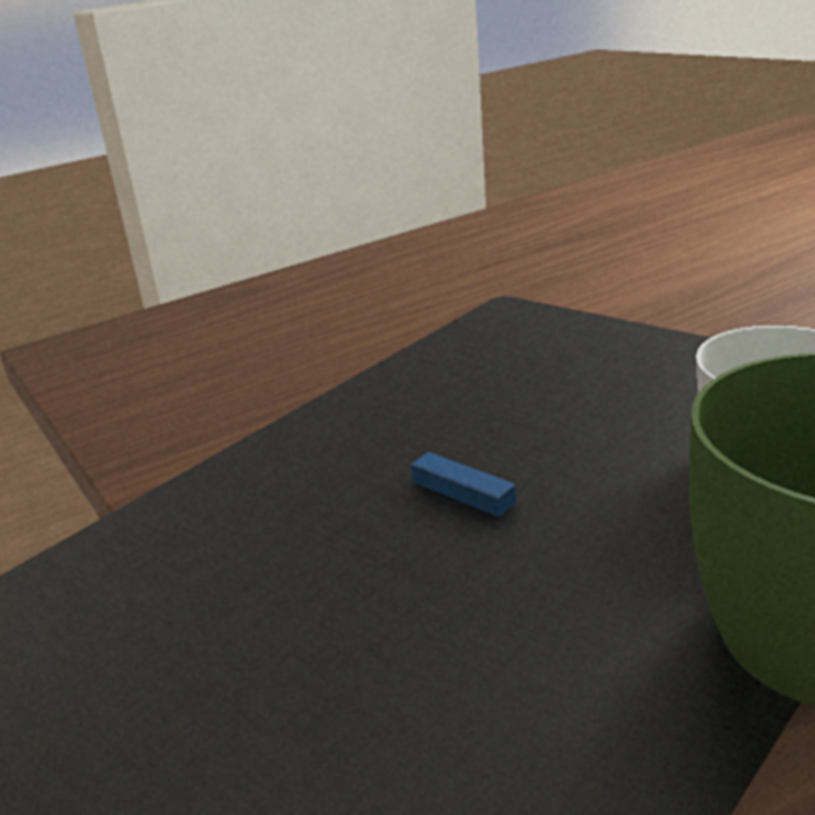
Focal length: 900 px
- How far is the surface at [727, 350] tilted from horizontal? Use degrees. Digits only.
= 84
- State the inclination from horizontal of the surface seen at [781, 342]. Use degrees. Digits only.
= 85
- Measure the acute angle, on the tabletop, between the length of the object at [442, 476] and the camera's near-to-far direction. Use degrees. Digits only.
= 46
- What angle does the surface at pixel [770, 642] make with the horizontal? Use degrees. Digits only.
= 77
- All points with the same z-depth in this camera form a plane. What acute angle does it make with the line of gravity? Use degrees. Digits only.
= 28
